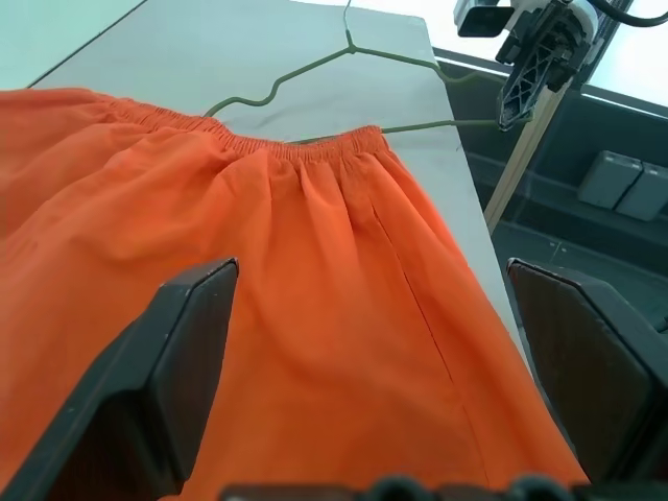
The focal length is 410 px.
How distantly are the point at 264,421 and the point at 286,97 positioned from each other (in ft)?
1.058

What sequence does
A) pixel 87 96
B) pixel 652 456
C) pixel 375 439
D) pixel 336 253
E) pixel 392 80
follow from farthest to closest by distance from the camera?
pixel 392 80
pixel 87 96
pixel 336 253
pixel 375 439
pixel 652 456

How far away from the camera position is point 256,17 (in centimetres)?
57.3

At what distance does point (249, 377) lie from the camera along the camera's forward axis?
0.180 metres

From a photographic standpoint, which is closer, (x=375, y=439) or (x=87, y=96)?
(x=375, y=439)

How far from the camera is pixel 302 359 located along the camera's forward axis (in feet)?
0.609

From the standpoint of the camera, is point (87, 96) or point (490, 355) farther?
point (87, 96)

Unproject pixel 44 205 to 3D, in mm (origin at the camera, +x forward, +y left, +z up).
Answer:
(215, 156, 25)

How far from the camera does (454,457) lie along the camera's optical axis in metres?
0.162

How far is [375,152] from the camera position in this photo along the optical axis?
28.4cm

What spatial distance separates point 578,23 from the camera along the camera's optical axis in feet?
0.941

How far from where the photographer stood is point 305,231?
0.776 ft

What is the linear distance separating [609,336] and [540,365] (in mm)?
23

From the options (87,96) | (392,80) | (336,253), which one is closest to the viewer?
(336,253)

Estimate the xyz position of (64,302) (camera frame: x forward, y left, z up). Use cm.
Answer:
(17.9, 12.1, -2.2)

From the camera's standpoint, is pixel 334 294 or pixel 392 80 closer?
pixel 334 294

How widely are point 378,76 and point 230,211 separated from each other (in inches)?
11.80

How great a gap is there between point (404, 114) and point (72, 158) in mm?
280

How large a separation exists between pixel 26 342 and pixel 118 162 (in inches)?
4.61

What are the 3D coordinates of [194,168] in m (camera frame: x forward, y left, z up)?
(0.248, 0.086, 0.050)

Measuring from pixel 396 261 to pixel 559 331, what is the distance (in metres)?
0.142

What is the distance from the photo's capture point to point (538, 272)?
0.301 ft

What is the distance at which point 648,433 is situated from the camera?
2.41 inches
